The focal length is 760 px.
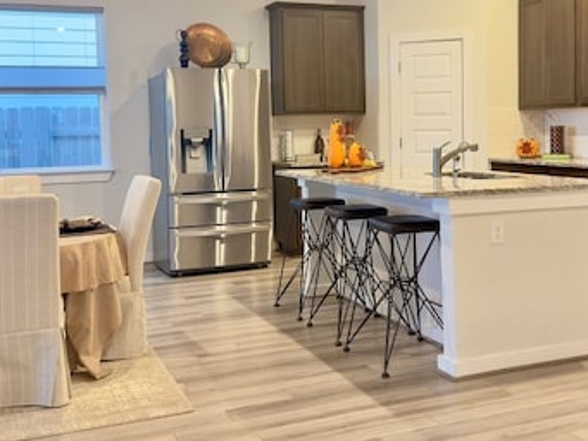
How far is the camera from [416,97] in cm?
706

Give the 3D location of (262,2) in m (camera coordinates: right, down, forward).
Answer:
(-0.30, -2.14, 7.32)

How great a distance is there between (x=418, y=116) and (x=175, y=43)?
2.38m

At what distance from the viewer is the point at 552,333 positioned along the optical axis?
3.88 m

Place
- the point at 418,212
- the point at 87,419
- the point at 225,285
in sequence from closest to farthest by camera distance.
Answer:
1. the point at 87,419
2. the point at 418,212
3. the point at 225,285

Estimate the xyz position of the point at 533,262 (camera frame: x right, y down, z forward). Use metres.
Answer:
(1.21, 0.21, 3.80)

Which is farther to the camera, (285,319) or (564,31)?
(564,31)

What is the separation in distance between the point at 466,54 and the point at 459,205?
3.66 meters

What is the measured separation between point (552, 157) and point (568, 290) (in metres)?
2.82

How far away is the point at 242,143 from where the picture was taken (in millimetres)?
6570

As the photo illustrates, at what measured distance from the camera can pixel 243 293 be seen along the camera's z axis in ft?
18.9

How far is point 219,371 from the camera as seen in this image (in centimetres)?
396

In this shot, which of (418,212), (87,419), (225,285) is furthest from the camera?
(225,285)

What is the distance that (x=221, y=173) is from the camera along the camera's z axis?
654cm

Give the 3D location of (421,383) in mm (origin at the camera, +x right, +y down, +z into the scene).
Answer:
(606, 765, 3648)

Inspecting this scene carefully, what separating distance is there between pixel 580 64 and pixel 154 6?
3.85 metres

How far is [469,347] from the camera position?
12.2ft

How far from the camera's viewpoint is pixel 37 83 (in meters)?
6.83

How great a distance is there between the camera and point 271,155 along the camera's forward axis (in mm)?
7017

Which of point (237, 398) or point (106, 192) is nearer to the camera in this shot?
point (237, 398)

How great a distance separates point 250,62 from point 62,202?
216 centimetres

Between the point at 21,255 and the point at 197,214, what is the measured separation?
3175mm

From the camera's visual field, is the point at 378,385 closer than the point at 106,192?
Yes
